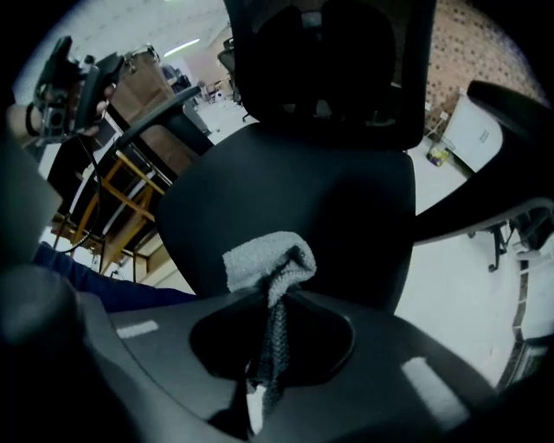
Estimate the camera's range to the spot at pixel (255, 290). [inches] 3.5
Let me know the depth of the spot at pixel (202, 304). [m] 0.072
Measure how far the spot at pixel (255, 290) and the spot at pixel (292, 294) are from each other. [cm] 2.8
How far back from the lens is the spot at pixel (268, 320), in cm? 9.3
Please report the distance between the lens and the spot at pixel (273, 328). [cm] 8.9
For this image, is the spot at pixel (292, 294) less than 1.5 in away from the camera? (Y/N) N.
